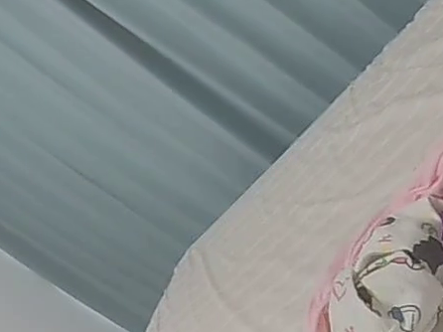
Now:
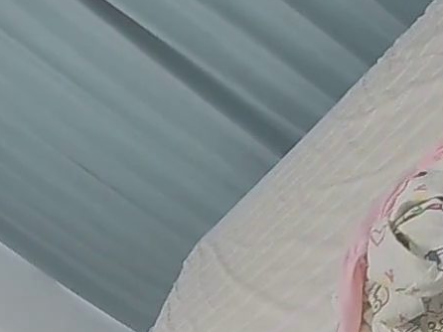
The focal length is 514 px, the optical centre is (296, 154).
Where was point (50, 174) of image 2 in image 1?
[42, 178]
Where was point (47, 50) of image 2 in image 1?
[35, 54]
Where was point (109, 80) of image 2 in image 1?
[98, 84]
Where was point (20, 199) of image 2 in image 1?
[13, 202]
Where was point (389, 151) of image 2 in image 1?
[371, 172]
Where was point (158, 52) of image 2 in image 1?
[146, 56]
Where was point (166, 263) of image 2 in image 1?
[160, 266]
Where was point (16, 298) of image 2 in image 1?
[11, 301]
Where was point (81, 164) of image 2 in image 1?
[73, 168]
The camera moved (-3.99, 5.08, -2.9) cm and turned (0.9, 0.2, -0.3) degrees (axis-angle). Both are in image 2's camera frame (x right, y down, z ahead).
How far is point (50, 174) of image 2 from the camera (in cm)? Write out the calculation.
Same point in image 1: (42, 178)
Lens distortion: too large to triangulate
Depth ≈ 238.9 cm
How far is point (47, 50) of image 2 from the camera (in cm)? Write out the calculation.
Same point in image 1: (35, 54)
Lens distortion: too large to triangulate
Depth ≈ 199.4 cm
